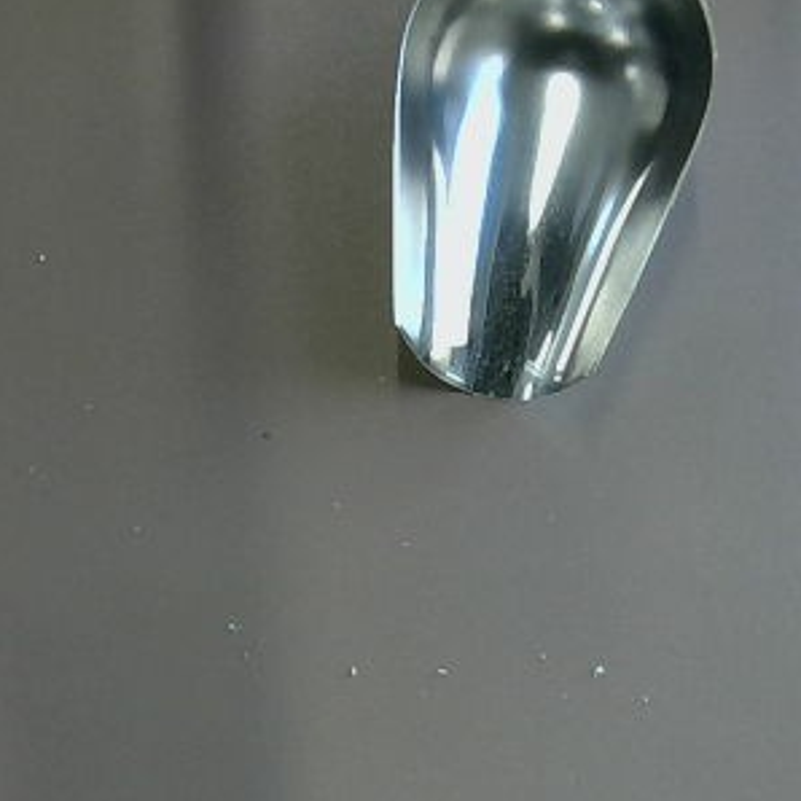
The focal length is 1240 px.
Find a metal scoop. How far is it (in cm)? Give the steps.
Pixel: (557, 63)
Edges: (396, 119), (689, 156)
Apparent span = √((689 - 396)² + (156 - 119)²) = 295 px
Real span ≈ 9.2 cm
Depth = focal length × real span / apparent span = 1240 × 9.2 / 295 = 38.7 cm
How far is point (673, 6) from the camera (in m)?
0.378
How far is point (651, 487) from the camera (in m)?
0.409
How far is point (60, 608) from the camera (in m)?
0.410
